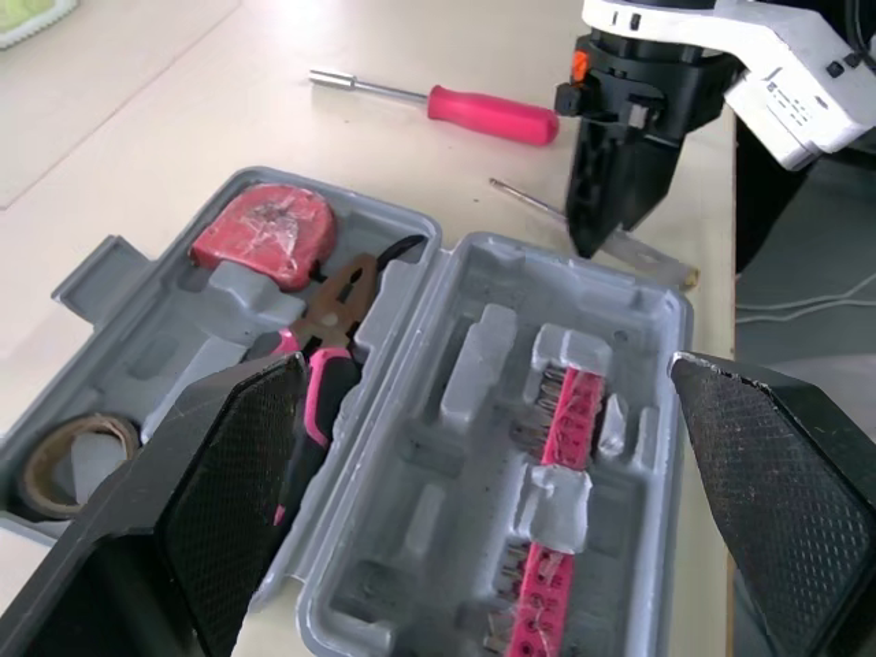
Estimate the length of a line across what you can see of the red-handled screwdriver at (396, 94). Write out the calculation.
Actual size ≈ 18.1 cm
Endpoints: (310, 75), (557, 131)
Size in the image = √((557 − 310)² + (131 − 75)²) = 253 px
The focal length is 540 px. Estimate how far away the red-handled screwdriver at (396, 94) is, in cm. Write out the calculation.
Depth = focal length × actual size ÷ size in the image = 540 × 18.1 ÷ 253 = 38.6 cm
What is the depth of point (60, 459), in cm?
20.9
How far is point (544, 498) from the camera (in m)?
0.207
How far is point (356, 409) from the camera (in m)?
0.219
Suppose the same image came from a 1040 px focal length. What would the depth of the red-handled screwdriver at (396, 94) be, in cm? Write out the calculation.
Depth = focal length × actual size ÷ size in the image = 1040 × 18.1 ÷ 253 = 74.4 cm
